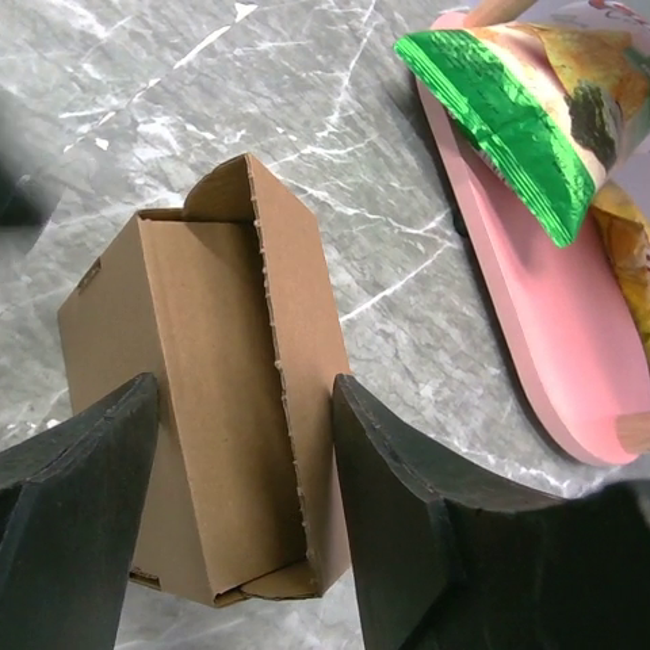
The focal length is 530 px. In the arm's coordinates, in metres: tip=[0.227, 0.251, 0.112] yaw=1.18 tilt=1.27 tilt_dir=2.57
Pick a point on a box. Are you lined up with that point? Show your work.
Box: at (207, 297)
Going straight down, the gripper lands at: (242, 387)
Gap right in the picture ≈ -0.010 m
Gap up in the picture ≈ 0.026 m
Picture right, in the arm's axes = (cos(yaw), sin(yaw)) = (cos(1.18), sin(1.18)) = (0.381, 0.925)
Picture up, in the arm's axes = (-sin(yaw), cos(yaw)) = (-0.925, 0.381)
Move = gap right · picture right + gap up · picture up = -0.010 · (0.381, 0.925) + 0.026 · (-0.925, 0.381) = (-0.028, 0.001) m
Goal = tip + move = (0.227, 0.251) + (-0.028, 0.001) = (0.199, 0.252) m
Distance to move = √((-0.028)² + 0.001²) = 0.028 m
Lined up (within 0.02 m)? 0.028 ≥ 0.02, so no
